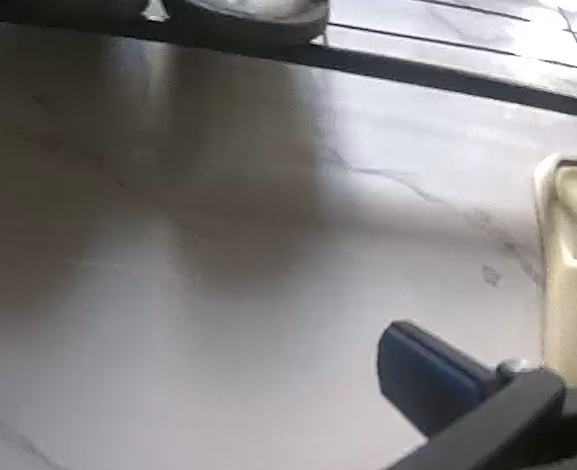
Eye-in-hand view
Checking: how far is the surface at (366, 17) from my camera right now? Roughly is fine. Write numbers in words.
fifty-one centimetres
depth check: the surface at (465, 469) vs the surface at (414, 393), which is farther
the surface at (414, 393)
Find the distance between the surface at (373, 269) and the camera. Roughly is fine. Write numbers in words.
thirty-eight centimetres
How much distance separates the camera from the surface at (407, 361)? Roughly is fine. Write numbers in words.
thirteen centimetres
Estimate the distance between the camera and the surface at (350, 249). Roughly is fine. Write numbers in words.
thirty-eight centimetres
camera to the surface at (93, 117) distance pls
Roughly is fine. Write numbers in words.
thirty-nine centimetres
